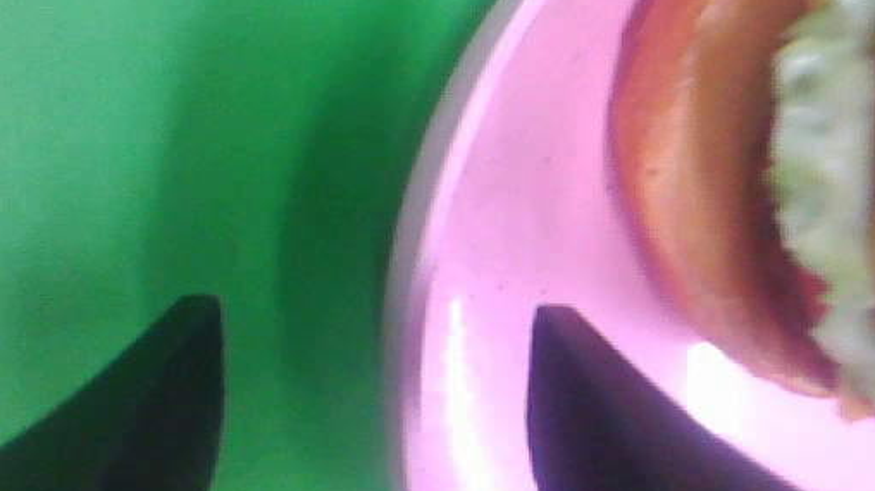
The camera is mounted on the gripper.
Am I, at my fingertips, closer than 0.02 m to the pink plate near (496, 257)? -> no
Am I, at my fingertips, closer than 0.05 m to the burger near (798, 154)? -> no
